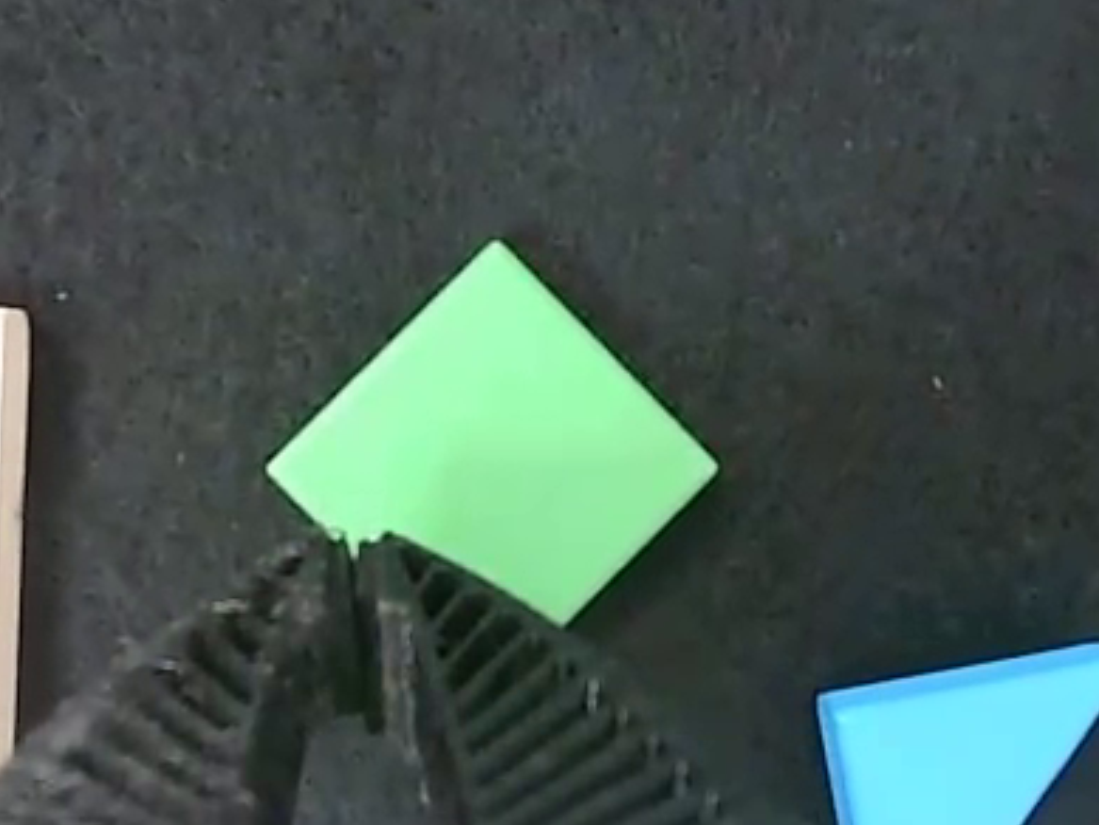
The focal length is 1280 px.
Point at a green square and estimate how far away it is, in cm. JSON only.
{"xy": [498, 433], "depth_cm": 13.8}
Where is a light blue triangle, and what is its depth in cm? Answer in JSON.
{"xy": [967, 772], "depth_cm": 14.2}
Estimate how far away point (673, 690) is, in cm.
14.9
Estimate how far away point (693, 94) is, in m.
0.15
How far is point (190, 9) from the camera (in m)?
0.14
